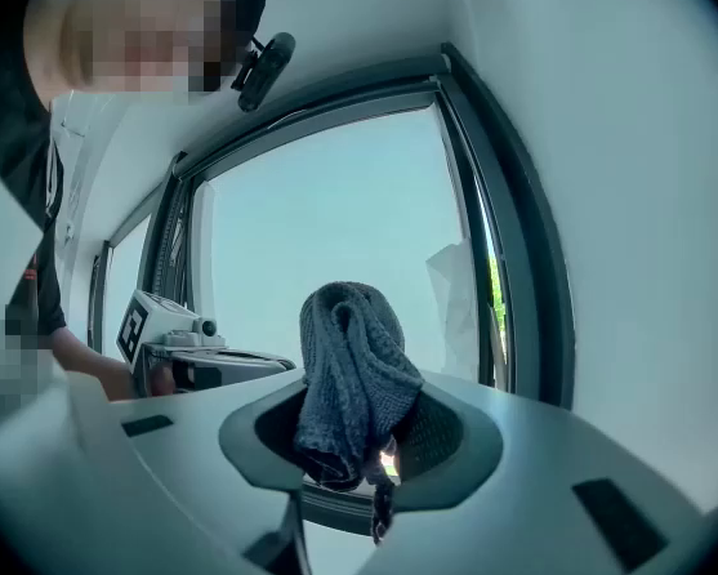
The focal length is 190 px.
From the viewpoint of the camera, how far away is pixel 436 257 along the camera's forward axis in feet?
1.109

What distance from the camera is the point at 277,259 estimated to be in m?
0.437

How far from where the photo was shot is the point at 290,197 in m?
0.423

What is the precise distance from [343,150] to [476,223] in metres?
0.331

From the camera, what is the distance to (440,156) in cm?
34.0

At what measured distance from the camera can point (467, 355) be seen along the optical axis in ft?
0.949

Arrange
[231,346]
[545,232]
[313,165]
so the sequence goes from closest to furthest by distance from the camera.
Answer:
1. [545,232]
2. [313,165]
3. [231,346]

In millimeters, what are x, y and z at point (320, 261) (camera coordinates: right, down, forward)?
(-83, -56, 412)

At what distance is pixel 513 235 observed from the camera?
0.610ft

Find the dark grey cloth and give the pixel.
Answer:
(351, 364)

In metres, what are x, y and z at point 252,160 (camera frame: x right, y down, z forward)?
(-0.305, -0.351, 0.447)

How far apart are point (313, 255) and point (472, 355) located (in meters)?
0.362

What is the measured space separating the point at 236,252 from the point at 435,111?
0.601 metres

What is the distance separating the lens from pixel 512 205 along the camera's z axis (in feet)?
0.614

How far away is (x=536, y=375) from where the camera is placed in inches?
6.41

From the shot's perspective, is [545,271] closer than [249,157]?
Yes

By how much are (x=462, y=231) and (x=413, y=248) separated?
0.328 ft

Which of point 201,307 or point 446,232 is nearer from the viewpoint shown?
point 446,232
